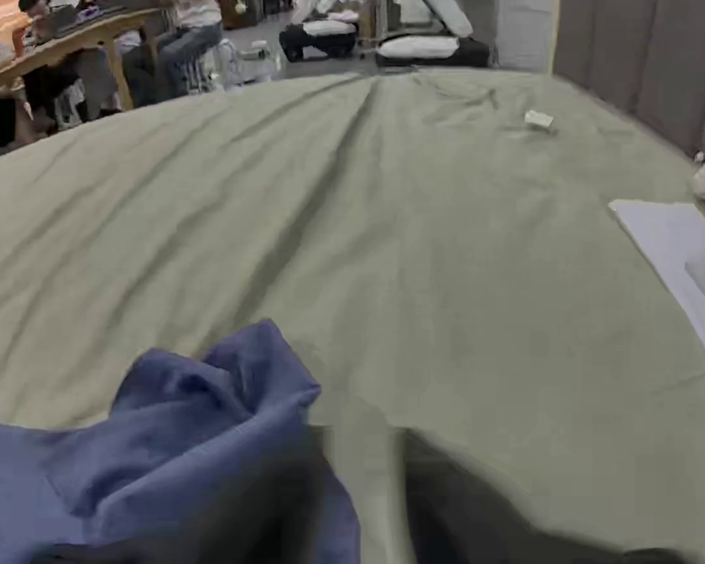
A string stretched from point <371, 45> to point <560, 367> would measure 381.5 centimeters.
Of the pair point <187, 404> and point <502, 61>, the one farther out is point <502, 61>.
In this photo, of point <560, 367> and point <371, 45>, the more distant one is point <371, 45>.
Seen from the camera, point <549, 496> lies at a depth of 15.1 centimeters.
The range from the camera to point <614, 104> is 56.5 centimeters.
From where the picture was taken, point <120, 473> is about 13.8 centimeters away.
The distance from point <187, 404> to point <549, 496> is 18.8 centimeters.
